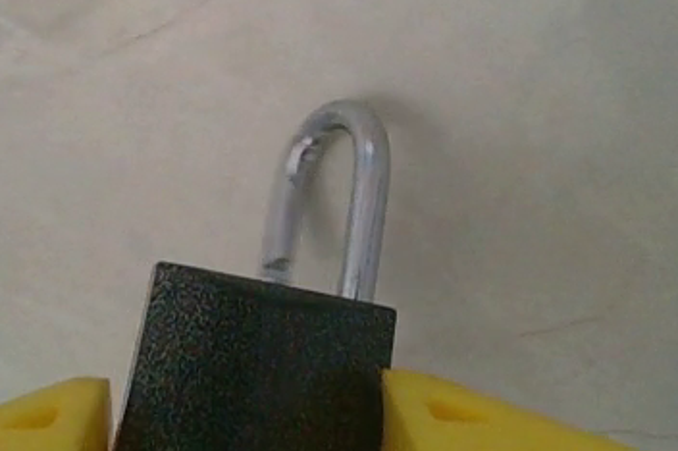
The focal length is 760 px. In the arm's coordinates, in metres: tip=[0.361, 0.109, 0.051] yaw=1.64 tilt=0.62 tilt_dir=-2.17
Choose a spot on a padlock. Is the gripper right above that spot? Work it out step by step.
Padlock: at (268, 359)
Spot straight below the gripper: (241, 415)
Offset right in the image: about 0.005 m
Offset up in the image: about 0.009 m
Image right, in the arm's axes = (cos(yaw), sin(yaw)) = (cos(1.64), sin(1.64)) = (-0.069, 0.998)
Image up, in the arm's axes = (-sin(yaw), cos(yaw)) = (-0.998, -0.069)
Move = offset right * image right + offset up * image up = 0.005 * (-0.069, 0.998) + 0.009 * (-0.998, -0.069) = (-0.009, 0.004) m
New position = tip + move = (0.361, 0.109) + (-0.009, 0.004) = (0.352, 0.113) m
Length of the move = sqrt((-0.009)^2 + 0.004^2) = 0.010 m
Lined up (within 0.02 m)? 0.010 < 0.02, so yes
